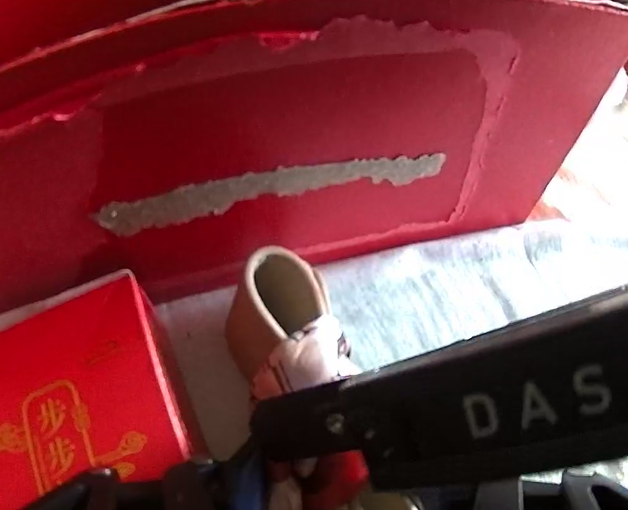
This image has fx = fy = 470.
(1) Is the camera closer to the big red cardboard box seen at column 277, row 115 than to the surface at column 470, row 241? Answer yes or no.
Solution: yes
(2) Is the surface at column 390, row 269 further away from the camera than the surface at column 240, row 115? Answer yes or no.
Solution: yes
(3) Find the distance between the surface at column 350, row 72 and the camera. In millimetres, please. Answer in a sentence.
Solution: The range from the camera to the surface at column 350, row 72 is 119 millimeters.
